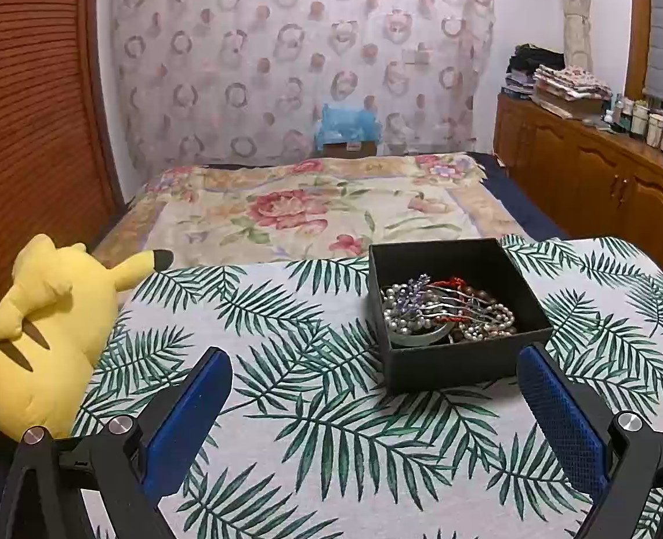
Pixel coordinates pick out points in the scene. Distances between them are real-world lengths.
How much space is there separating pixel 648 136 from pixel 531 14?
1.141 m

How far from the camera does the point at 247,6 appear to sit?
154.9cm

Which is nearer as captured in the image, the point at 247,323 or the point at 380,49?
the point at 247,323

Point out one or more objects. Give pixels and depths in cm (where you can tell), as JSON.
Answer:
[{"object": "palm-leaf cloth", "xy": [318, 433], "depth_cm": 24.0}, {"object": "black open box", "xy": [450, 364], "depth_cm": 23.9}, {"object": "wooden cabinet", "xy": [608, 178], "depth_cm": 114.5}, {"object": "yellow plush toy", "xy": [46, 334]}, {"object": "floral blanket", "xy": [305, 206], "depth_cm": 115.6}]

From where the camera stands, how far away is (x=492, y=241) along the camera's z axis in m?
0.322

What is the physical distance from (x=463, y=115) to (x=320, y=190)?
1297 millimetres

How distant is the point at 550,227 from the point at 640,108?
3.328 ft

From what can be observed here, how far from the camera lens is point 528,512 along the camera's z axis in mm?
169

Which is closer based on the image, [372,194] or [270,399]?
[270,399]

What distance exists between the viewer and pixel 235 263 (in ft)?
2.951

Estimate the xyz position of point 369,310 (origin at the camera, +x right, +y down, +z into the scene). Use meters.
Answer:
(0.036, 0.039, 0.340)

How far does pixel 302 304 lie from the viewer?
0.351 meters

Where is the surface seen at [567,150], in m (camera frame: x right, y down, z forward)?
(1.135, -0.574, 1.391)

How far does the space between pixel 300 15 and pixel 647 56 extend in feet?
6.356

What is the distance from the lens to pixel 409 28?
1674mm

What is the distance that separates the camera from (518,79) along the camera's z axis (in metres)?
1.732

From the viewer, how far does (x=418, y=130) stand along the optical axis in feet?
6.631
